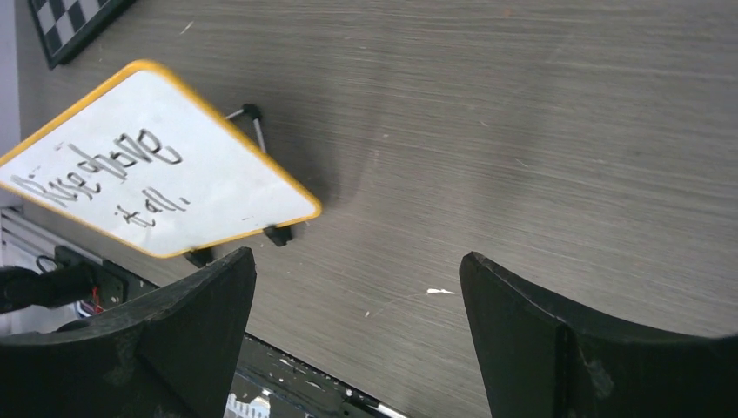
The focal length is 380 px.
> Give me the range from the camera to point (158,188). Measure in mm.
382mm
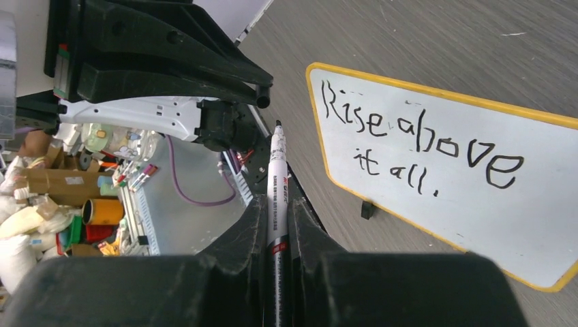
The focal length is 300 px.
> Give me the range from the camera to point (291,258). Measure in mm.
108mm
